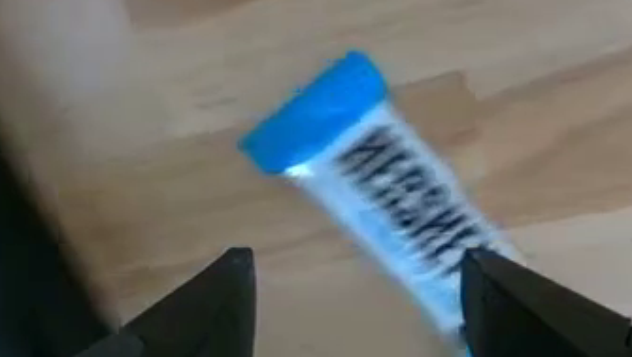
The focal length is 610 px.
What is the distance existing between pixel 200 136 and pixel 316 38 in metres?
0.038

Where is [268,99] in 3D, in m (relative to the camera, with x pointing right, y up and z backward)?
(-0.011, 0.018, -0.142)

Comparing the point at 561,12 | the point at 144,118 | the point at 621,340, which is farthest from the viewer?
the point at 144,118

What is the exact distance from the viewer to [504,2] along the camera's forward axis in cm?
12.6

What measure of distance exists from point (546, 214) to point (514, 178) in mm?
13

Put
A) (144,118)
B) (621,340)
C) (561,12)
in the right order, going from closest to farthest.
(621,340) → (561,12) → (144,118)

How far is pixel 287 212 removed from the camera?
0.156 metres

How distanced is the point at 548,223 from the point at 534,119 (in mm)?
28

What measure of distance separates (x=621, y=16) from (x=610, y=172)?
3.7 centimetres

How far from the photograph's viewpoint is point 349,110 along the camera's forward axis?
13.8 centimetres

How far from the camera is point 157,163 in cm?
15.4

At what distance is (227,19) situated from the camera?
0.134 meters

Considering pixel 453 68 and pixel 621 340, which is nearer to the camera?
pixel 621 340

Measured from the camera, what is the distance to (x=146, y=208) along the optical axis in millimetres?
162

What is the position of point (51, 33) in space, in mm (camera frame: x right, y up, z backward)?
(-61, 34, -139)

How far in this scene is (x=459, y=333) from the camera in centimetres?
17.2

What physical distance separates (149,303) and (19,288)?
0.036m

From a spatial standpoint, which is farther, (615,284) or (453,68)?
(615,284)

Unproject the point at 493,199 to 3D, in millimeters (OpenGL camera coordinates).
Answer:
(43, -5, -149)

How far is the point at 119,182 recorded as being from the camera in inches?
6.24

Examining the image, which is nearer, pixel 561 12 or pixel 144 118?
pixel 561 12

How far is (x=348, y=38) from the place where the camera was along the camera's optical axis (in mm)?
133
